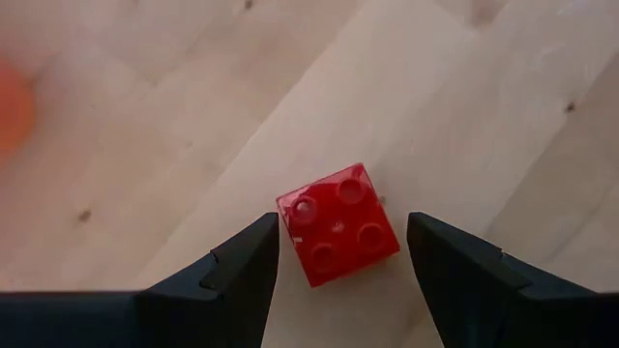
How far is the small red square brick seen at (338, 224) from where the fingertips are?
approx 0.5 in
